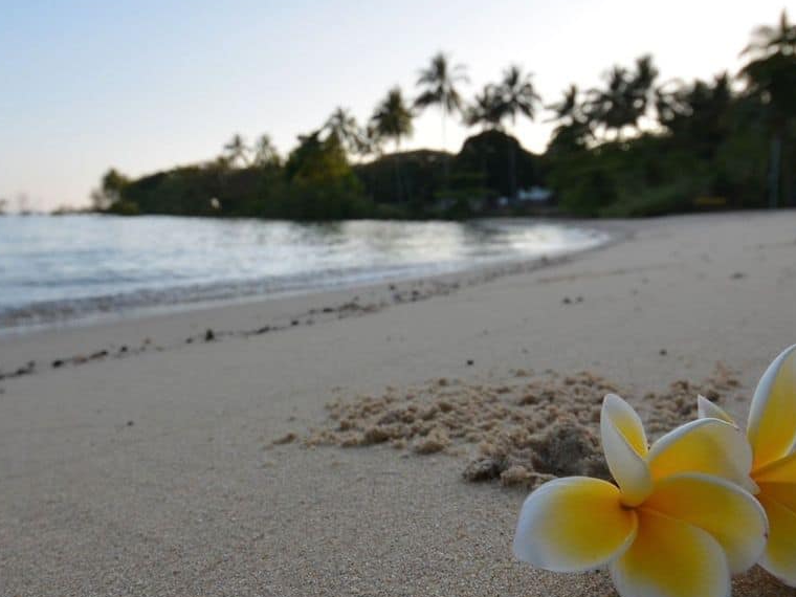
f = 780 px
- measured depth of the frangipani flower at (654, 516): 8.9 inches
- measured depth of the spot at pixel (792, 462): 9.2 inches
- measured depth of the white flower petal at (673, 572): 8.7 inches
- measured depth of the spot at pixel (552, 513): 8.7 inches
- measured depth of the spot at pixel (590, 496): 8.9 inches
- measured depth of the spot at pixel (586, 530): 8.8 inches
